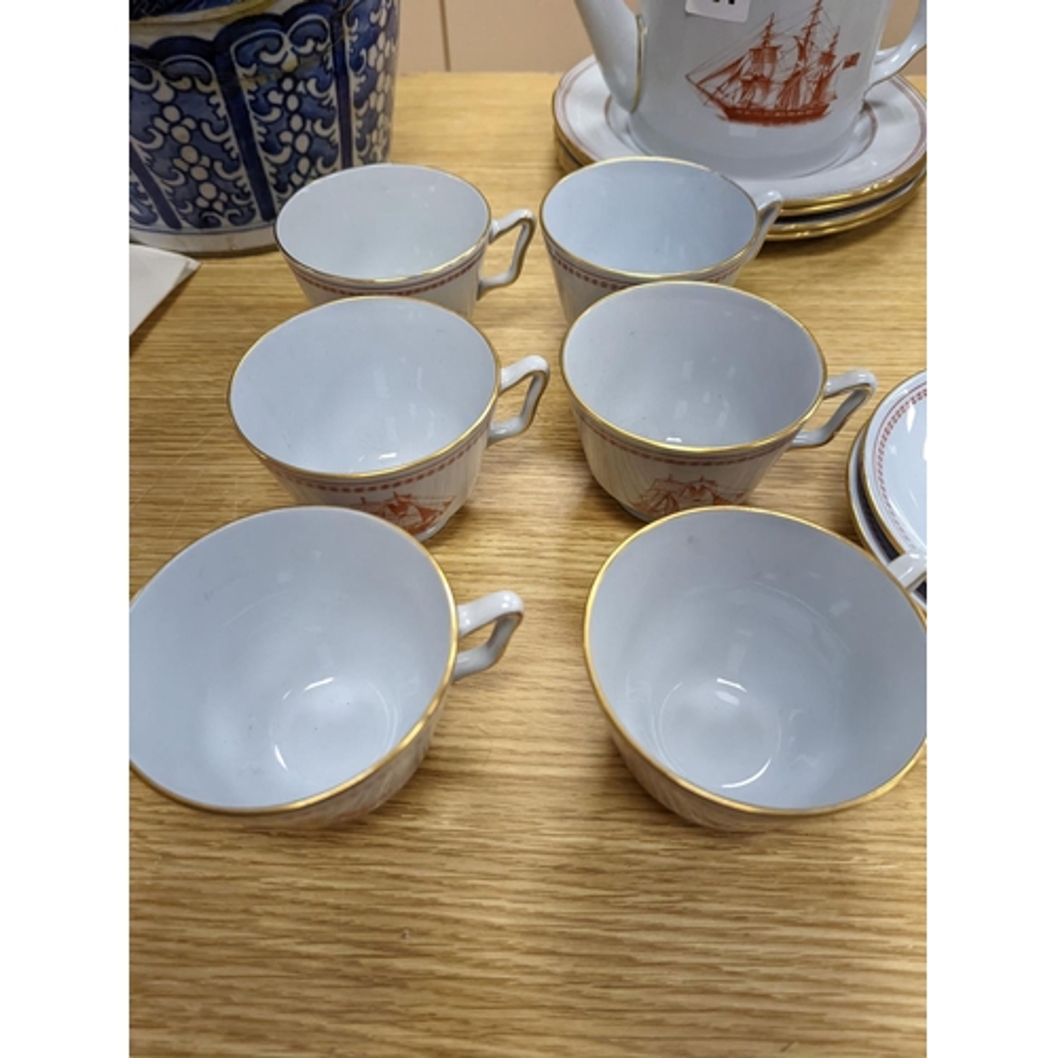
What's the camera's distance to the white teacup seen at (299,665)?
The white teacup seen at (299,665) sits about 38.5 centimeters away.

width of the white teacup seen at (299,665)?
Something like 9.1 centimeters.

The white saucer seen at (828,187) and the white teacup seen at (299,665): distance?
About 27.1 centimeters, straight-line.

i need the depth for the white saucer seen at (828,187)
It's about 48.2 centimeters away.

